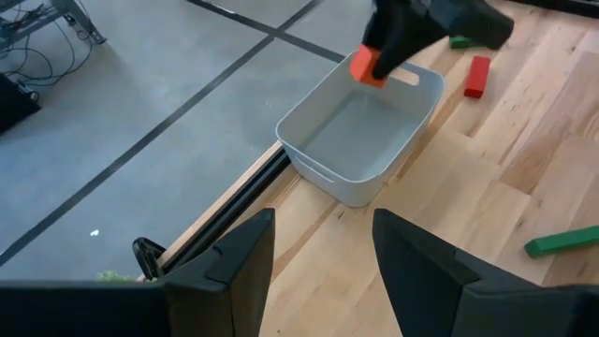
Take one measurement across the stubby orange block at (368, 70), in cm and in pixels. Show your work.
True span ~ 3.4 cm
Edges: (364, 82), (376, 50)
Apparent span = sqrt((376 - 364)**2 + (82 - 50)**2) = 34 px
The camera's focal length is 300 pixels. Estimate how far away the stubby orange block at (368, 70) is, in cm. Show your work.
Distance from the camera = focal length * true span / apparent span = 300 * 3.4 / 34 = 30.0 cm
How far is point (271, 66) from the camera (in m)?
1.968
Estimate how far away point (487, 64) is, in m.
0.463
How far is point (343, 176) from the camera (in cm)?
40.6
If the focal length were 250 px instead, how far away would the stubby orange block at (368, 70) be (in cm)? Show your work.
Distance from the camera = focal length * true span / apparent span = 250 * 3.4 / 34 = 25.0 cm
